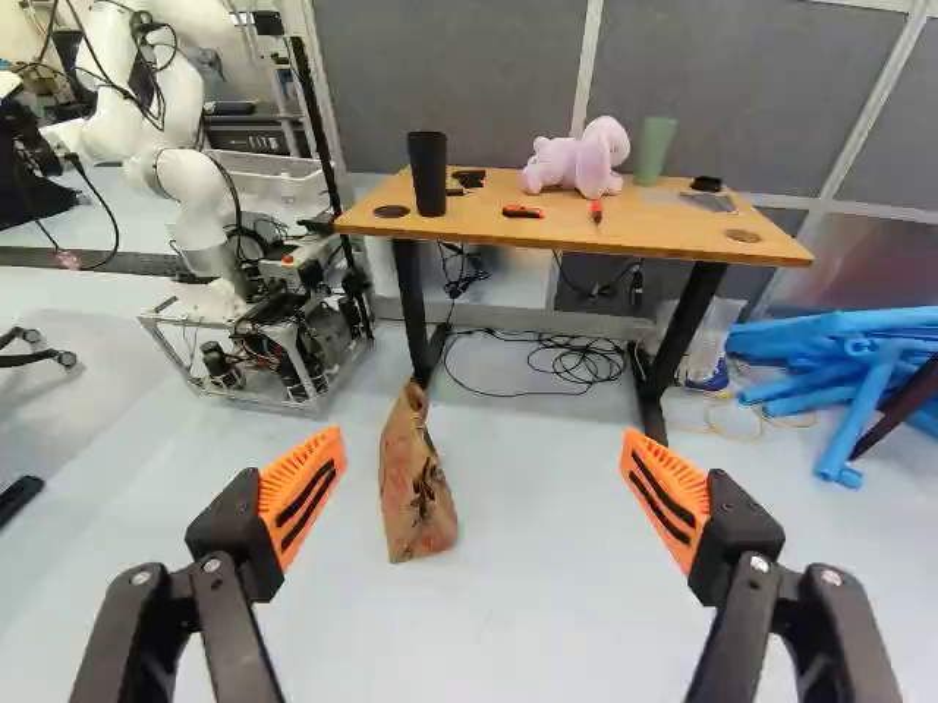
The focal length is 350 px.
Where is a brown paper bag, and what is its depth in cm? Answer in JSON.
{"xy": [414, 491], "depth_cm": 78.4}
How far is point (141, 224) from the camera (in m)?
2.689
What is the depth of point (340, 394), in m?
1.365
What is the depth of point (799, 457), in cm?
117.2
